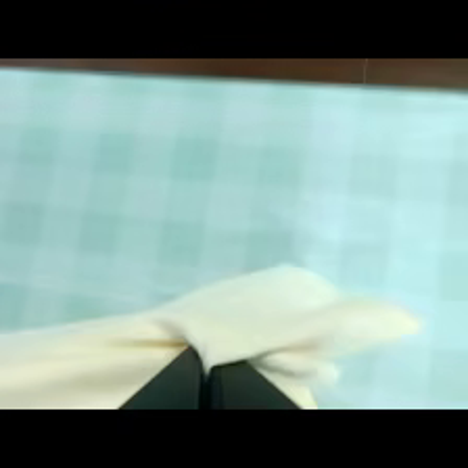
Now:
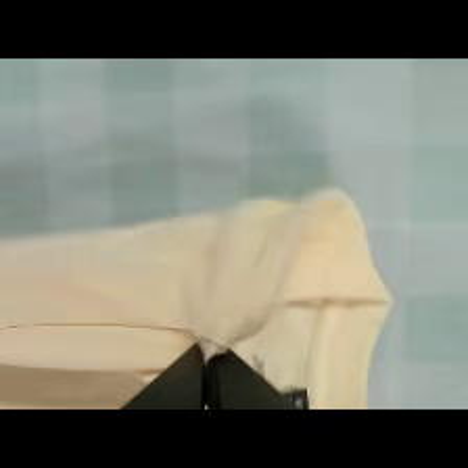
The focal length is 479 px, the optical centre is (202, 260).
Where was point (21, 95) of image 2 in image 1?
[188, 171]
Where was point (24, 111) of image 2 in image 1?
[187, 181]
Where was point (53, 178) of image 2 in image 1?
[196, 225]
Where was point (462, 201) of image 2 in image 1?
[459, 282]
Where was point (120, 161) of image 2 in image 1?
[244, 222]
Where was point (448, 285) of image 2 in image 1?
[447, 333]
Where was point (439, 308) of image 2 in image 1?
[441, 347]
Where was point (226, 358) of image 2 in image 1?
on the gripper
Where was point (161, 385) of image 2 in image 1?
on the gripper
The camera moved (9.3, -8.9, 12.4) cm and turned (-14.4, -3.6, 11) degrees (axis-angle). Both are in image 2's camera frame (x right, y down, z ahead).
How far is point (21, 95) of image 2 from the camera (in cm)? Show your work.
In image 1: (188, 171)
Lens distortion: small
Corrected for the turn = (188, 171) rotated by (14.4, 3.6, -11) degrees = (188, 40)
Disparity in x = 188 − 21 = 167 px
Pixels from centre = 188 − 202 = -14 px
Depth = (focal length × move right − pixels from centre × move ahead) ÷ disparity = (479 × 9.3 − (-14) × 12.4) ÷ 167 = (4454.7 − (-173.6)) ÷ 167 = 4628.3 ÷ 167 = 27.7 cm
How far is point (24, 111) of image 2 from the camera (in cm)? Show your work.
In image 1: (187, 181)
Lens distortion: small
Corrected for the turn = (187, 181) rotated by (14.4, 3.6, -11) degrees = (189, 52)
Disparity in x = 189 − 24 = 165 px
Pixels from centre = 189 − 202 = -13 px
Depth = (focal length × move right − pixels from centre × move ahead) ÷ disparity = (479 × 9.3 − (-13) × 12.4) ÷ 165 = (4454.7 − (-161.2)) ÷ 165 = 4615.9 ÷ 165 = 28.0 cm
